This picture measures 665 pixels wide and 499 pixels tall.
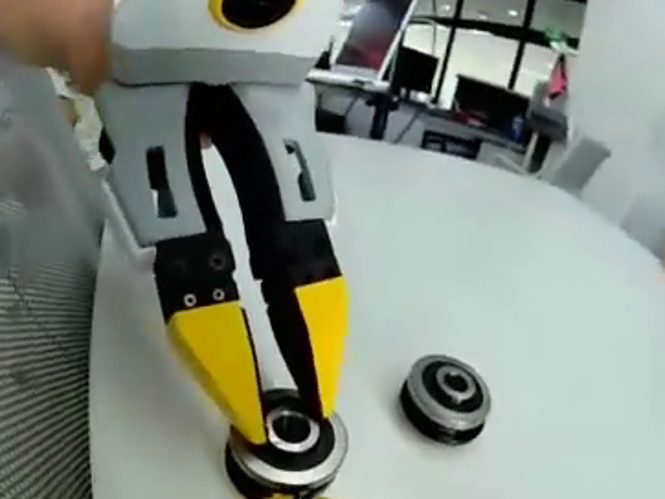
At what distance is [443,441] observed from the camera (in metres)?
0.15

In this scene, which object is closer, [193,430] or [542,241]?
[193,430]

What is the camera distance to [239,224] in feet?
0.95

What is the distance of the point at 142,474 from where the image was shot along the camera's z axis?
10.5 centimetres

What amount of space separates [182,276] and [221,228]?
0.068 ft

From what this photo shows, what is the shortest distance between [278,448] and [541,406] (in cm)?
16.2

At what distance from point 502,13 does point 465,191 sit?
11.499ft

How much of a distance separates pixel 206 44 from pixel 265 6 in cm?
2.2

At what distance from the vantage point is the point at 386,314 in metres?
0.23

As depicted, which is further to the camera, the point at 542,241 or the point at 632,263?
the point at 632,263

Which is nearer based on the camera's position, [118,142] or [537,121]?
[118,142]

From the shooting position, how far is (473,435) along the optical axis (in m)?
0.15

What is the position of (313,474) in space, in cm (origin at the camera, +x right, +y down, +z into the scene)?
(-0.5, 7.1, 10.9)

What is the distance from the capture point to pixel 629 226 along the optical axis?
1.90 m

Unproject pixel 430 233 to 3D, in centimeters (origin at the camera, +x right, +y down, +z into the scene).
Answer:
(9.6, -1.7, 37.2)

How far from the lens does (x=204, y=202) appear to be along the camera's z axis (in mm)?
120

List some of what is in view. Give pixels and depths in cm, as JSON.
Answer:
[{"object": "wheel", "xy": [287, 443], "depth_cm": 11.4}]

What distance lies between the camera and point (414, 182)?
0.53 meters
